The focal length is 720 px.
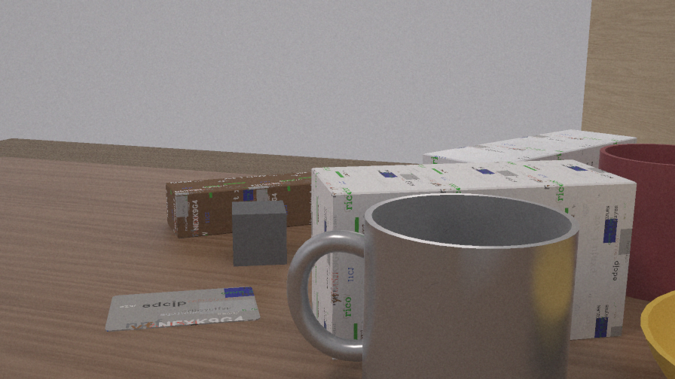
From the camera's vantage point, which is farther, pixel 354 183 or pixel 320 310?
pixel 320 310

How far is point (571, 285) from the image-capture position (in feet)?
0.936

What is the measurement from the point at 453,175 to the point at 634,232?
0.451 feet

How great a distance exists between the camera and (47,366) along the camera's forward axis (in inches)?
14.08

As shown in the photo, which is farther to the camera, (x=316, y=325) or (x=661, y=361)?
(x=316, y=325)

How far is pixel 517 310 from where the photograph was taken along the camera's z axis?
0.879ft

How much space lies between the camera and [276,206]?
522mm

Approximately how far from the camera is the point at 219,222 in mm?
581

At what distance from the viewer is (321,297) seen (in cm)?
39.2

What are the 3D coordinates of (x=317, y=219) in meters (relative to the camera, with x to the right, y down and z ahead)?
(-0.011, 0.017, 0.395)

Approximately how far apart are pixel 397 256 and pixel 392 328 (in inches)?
1.19

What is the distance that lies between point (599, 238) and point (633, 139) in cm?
27.4

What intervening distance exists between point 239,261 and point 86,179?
352 mm

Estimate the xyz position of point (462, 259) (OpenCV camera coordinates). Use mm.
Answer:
(45, 25, 263)

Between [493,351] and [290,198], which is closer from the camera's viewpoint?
[493,351]

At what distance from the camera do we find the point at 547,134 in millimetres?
632

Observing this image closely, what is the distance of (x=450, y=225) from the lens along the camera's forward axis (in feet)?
1.139
